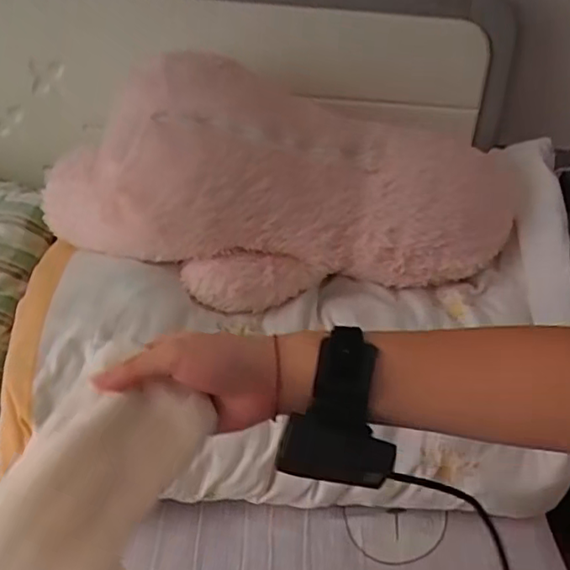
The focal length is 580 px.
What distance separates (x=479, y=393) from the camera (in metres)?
0.366

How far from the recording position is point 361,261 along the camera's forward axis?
2.810 ft

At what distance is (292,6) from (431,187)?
0.500m

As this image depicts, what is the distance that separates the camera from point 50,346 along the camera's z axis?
2.377ft

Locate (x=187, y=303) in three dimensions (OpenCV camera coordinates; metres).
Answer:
(-0.132, 0.026, 0.797)

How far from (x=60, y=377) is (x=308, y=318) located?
1.105 feet

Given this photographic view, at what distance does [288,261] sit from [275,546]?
1.286ft

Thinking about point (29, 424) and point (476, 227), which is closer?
point (29, 424)

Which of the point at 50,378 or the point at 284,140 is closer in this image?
the point at 50,378

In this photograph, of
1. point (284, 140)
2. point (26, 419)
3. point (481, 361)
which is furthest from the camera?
point (284, 140)

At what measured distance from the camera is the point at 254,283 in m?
0.829

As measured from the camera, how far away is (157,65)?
0.790 meters

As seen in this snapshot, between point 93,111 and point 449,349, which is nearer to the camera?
point 449,349

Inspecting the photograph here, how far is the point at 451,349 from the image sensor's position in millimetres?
374

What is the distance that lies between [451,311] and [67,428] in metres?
0.635

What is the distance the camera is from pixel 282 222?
796mm

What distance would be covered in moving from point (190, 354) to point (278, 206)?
0.448 m

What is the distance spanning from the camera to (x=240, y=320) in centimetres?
81.7

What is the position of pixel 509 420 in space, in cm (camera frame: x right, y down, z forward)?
(14.1, 8.5, 36.6)

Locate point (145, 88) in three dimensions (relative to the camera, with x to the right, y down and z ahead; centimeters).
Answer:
(-18.6, -26.0, 77.6)

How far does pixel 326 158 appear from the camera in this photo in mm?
822

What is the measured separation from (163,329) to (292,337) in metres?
0.408

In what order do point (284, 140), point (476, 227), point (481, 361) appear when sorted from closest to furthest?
point (481, 361) < point (284, 140) < point (476, 227)
